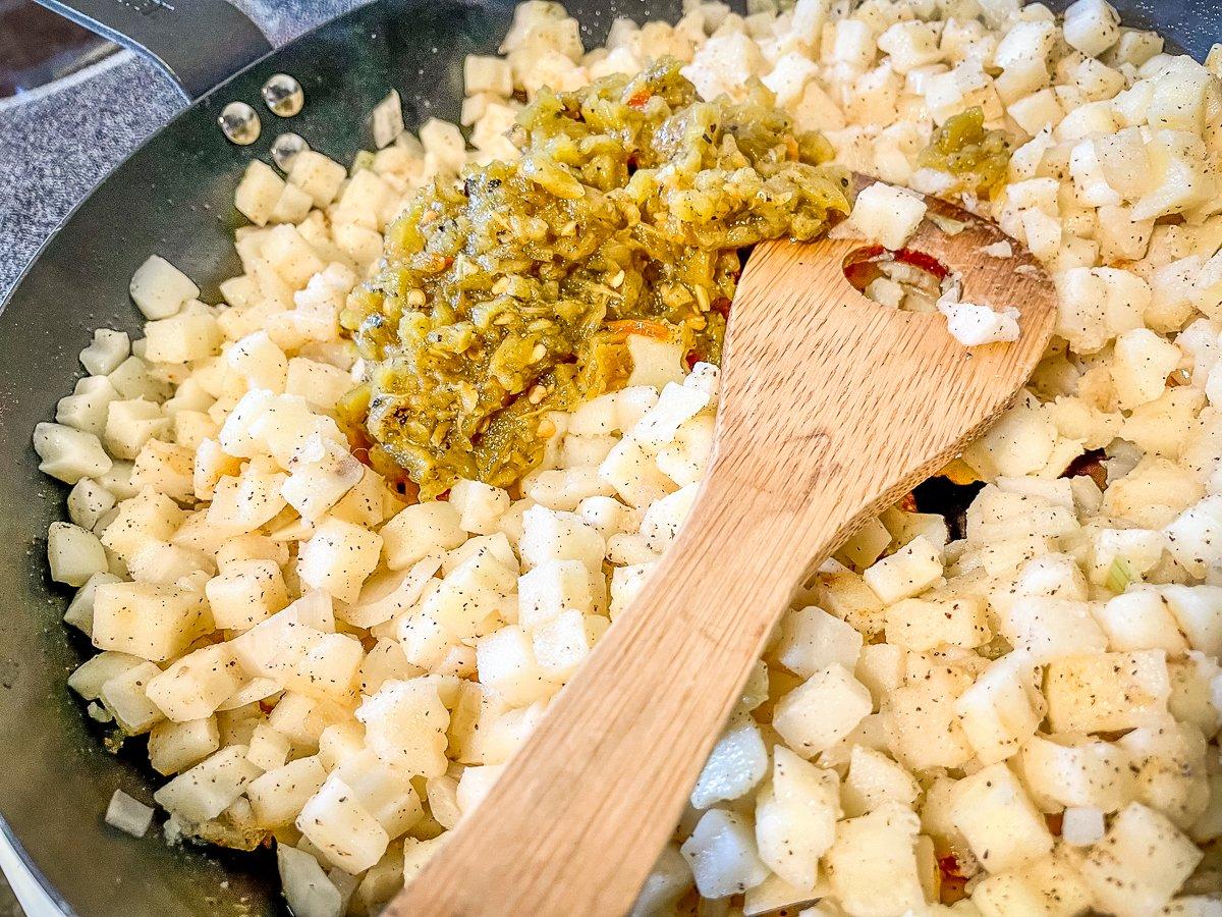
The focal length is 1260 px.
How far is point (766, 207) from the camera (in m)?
0.189
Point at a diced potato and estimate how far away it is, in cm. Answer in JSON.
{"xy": [795, 817], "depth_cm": 14.7}
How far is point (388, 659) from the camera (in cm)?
17.9
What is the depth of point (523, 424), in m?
0.193
